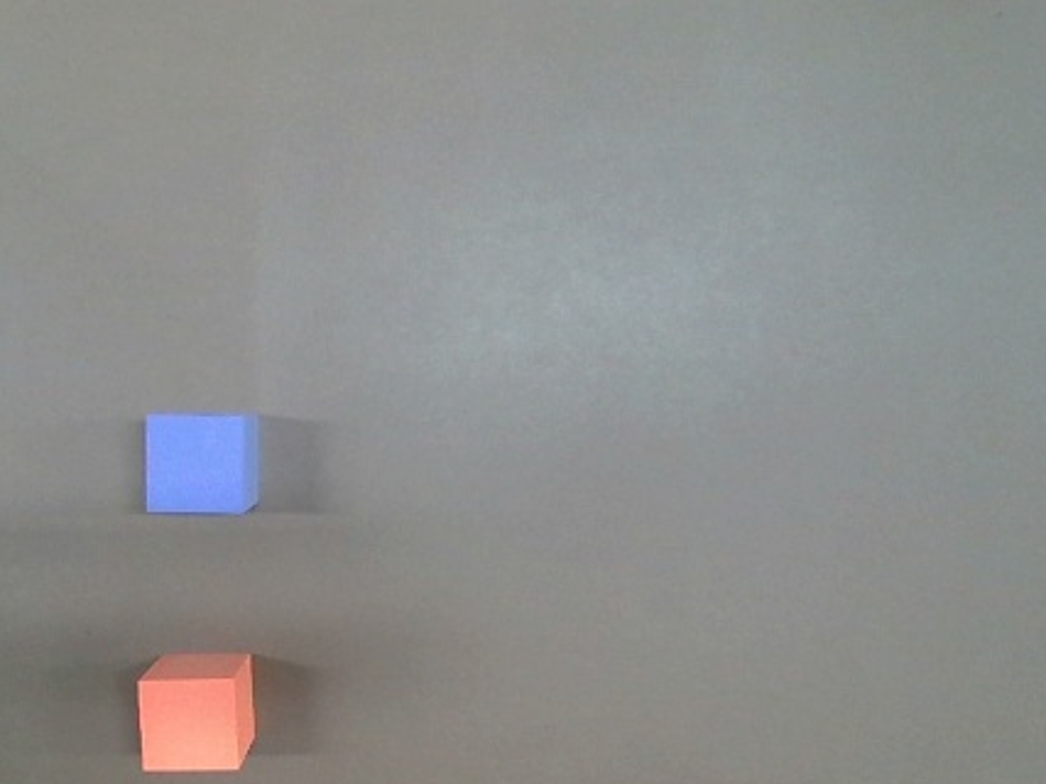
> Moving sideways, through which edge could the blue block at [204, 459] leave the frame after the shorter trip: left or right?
left
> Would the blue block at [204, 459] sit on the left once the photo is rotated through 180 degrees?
no
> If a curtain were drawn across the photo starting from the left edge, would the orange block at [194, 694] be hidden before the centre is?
yes
